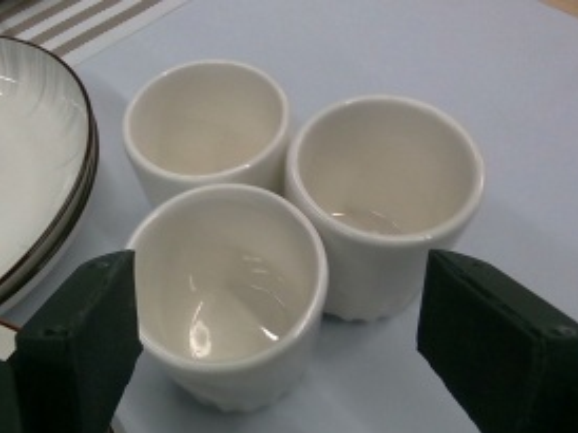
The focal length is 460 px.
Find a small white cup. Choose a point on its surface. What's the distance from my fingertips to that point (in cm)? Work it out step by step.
Where the fingertips would meet: at (277, 280), depth ~ 11.2 cm
Small white cup: at (382, 161), depth ~ 18.2 cm
Ahead = object depth - fingertip depth = 18.2 - 11.2 = 7.0 cm
Right of the fingertips ~ 4.7 cm
Down from the fingertips ~ -4.3 cm
Straight-line distance = sqrt(ahead**2 + right**2 + down**2) = sqrt(7.0**2 + 4.7**2 + (-4.3)**2) = 9.5 cm
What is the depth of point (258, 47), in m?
0.29
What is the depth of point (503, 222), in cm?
21.2
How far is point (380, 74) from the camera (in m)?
0.27
